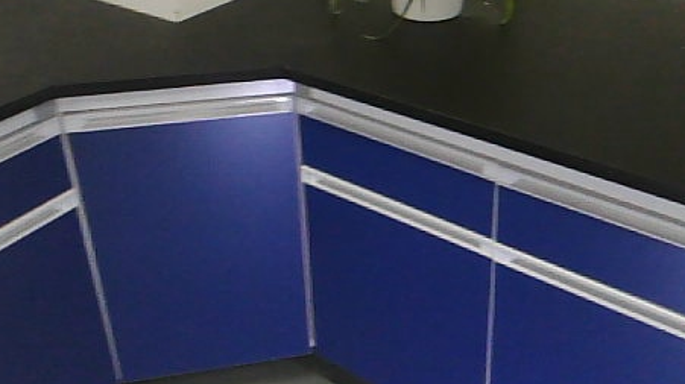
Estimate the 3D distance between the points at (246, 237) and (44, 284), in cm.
35.7
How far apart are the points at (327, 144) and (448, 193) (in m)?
0.228
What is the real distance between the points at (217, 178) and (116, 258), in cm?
25.0
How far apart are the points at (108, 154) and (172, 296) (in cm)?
32.7
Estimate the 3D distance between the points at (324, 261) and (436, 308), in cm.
22.6
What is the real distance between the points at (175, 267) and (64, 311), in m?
0.211
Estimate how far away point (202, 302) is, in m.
1.440
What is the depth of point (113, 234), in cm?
133.4
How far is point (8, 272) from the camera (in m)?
1.262
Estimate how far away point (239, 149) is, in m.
1.315
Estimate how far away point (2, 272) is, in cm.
125.4
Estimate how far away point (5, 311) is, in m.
1.263
